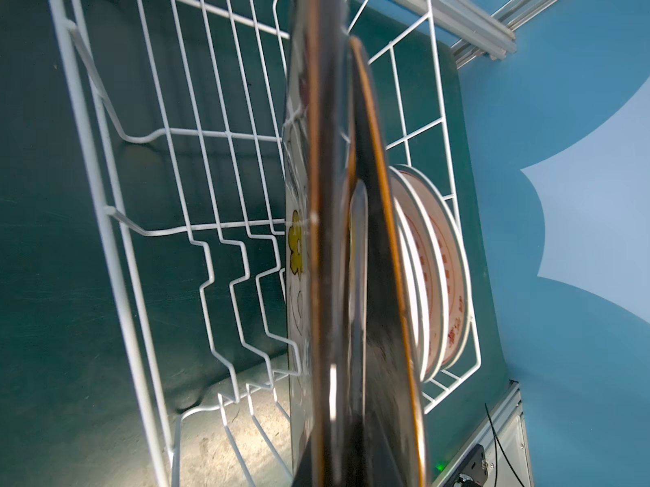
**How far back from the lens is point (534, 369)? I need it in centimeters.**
58 cm

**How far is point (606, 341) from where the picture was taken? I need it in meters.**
0.48 m

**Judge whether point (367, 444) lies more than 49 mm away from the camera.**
Yep

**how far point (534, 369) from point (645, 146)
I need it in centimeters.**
45 cm

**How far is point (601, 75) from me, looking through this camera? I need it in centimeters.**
45 cm

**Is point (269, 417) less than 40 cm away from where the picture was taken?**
Yep

